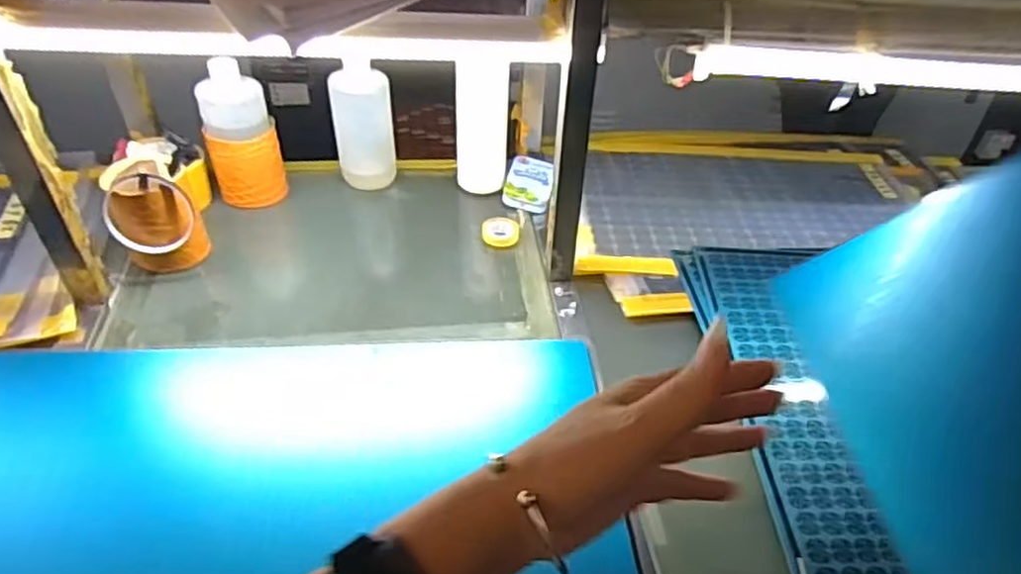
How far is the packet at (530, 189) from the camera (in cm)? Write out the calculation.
Endpoints: (536, 157), (521, 212)
Physical size ≈ 7.9 cm
Size in the image = √((536 - 521)² + (212 - 157)²) = 57 px
Focal length ≈ 690 px
Distance = focal length · physical size / size in the image = 690 · 7.9 / 57 = 95.6 cm
